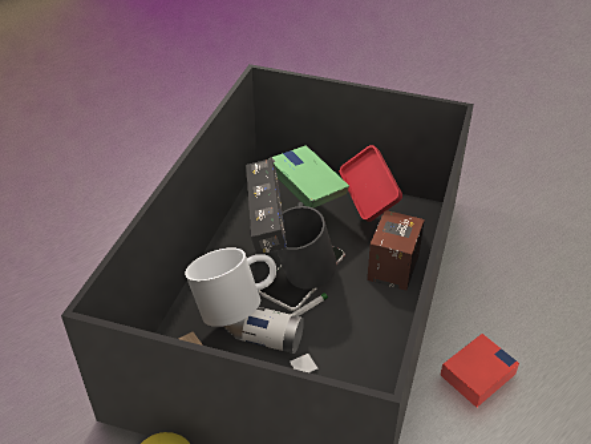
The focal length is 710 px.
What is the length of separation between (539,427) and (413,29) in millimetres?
1153

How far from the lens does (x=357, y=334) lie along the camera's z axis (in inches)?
42.97

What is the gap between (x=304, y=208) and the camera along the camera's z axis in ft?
3.666

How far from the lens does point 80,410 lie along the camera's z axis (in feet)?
3.301

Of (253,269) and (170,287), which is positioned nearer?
(170,287)

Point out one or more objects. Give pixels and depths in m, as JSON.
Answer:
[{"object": "bottle", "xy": [270, 330], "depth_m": 1.040}, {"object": "mug", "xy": [312, 257], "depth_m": 1.087}, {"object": "box", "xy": [478, 370], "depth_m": 1.009}]

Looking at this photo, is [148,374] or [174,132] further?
[174,132]

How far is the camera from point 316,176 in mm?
1197

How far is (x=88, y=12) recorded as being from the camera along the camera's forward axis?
1879mm

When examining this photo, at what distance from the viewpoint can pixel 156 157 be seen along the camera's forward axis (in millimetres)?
1423

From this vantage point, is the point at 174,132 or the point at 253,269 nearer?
the point at 253,269

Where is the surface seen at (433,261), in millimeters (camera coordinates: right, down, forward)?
(176, 50, 902)

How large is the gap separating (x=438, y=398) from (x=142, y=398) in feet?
1.336

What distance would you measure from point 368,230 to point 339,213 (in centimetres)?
6.8

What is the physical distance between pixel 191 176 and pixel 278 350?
0.295 metres

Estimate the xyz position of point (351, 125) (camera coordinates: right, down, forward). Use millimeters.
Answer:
(100, -173, 1268)

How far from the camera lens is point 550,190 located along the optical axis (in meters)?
1.343

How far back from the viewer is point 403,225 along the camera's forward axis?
1.146 meters
